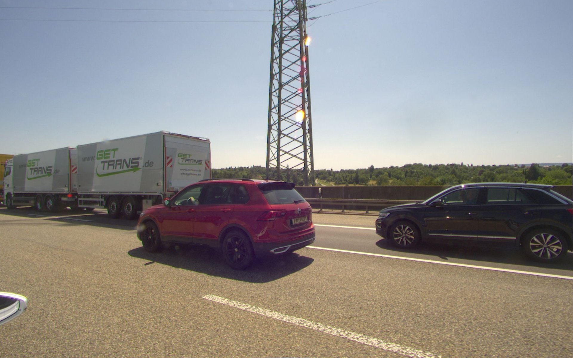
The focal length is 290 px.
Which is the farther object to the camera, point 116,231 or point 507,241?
point 116,231

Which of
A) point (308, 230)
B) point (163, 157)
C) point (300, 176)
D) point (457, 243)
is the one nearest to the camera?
point (308, 230)

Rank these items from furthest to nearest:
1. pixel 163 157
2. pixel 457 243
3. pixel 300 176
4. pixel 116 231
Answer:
pixel 300 176 → pixel 163 157 → pixel 116 231 → pixel 457 243

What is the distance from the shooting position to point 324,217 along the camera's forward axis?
47.6 ft

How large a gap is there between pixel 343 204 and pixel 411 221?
872 centimetres

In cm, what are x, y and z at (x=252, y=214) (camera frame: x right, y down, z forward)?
(-60, 51, 515)

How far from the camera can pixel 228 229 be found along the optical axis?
5.55 meters

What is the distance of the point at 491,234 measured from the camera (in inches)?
239

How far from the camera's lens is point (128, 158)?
1325cm

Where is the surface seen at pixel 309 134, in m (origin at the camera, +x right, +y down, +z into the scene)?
(3.81, -8.14, 49.76)

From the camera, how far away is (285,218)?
5195 mm

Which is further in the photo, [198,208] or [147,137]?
[147,137]

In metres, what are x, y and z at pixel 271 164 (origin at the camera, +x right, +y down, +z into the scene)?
(-2.42, -3.00, 45.45)

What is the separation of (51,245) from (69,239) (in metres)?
0.92

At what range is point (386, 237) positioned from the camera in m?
7.24

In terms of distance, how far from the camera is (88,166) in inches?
599

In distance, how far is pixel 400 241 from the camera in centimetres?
812

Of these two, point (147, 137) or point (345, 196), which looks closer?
point (147, 137)

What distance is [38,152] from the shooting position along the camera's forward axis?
18349mm

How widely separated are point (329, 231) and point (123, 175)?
32.2 feet

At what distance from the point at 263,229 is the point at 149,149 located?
372 inches

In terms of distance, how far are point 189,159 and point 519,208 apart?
11.6m

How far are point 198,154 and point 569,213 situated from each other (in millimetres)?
12465
